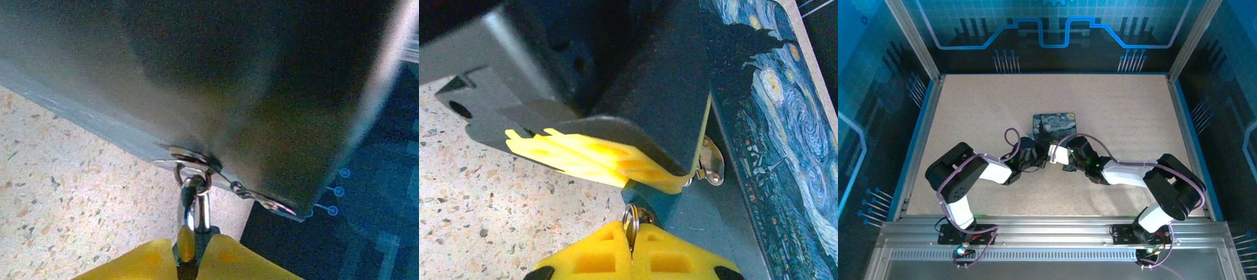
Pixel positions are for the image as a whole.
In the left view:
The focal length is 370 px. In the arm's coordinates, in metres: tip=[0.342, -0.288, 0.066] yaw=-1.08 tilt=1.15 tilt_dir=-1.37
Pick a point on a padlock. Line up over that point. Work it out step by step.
Padlock: pixel (195, 211)
Where the gripper would land: (28, 187)
Gap right in the image ≈ 0.011 m
Gap up in the image ≈ 0.006 m (as if seen from straight overhead; perspective puts the point's pixel below the landing spot)
Image right, in the arm's axes = (cos(yaw), sin(yaw)) = (cos(-1.08), sin(-1.08)) = (0.471, -0.882)
Image up, in the arm's axes = (-sin(yaw), cos(yaw)) = (0.882, 0.471)
Move = gap right * image right + gap up * image up = 0.011 * (0.471, -0.882) + 0.006 * (0.882, 0.471) = (0.010, -0.007) m
Goal = tip + move = (0.342, -0.288) + (0.010, -0.007) = (0.352, -0.295) m
Distance to move = sqrt(0.010^2 + (-0.007)^2) = 0.012 m
Lined up before the move (within 0.02 m)? 0.012 < 0.02, so yes
